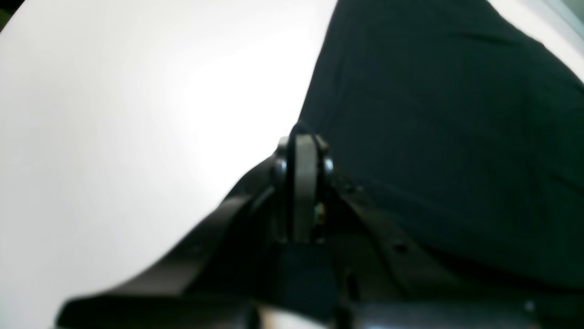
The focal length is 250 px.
How far apart are the spot at (61, 219) and the spot at (574, 51) in real space, point to point? Answer in a sentence.
Answer: My estimate is 64.2 cm.
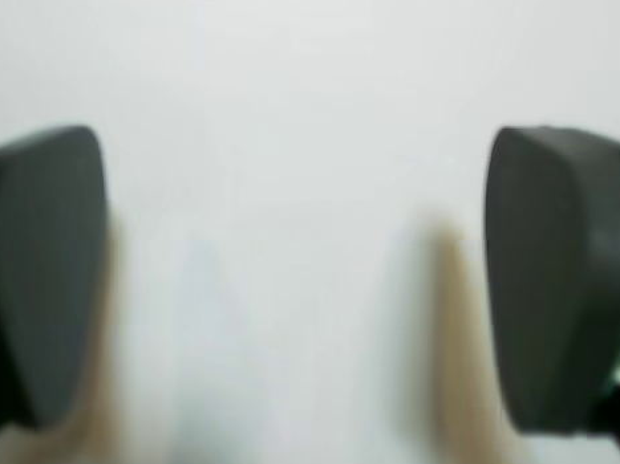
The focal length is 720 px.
How far apart are the spot at (31, 398) and the spot at (331, 200) in real space, point to point? Answer in a sentence.
Answer: My estimate is 8.4 cm.
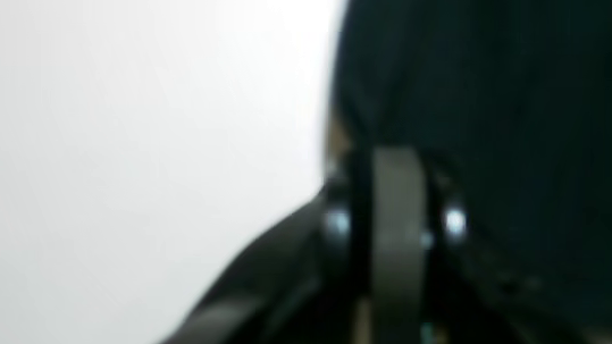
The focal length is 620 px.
How far apart are the spot at (108, 73) and the spot at (206, 173) in real space, point to point? Answer in a sentence.
Answer: My estimate is 3.3 cm.
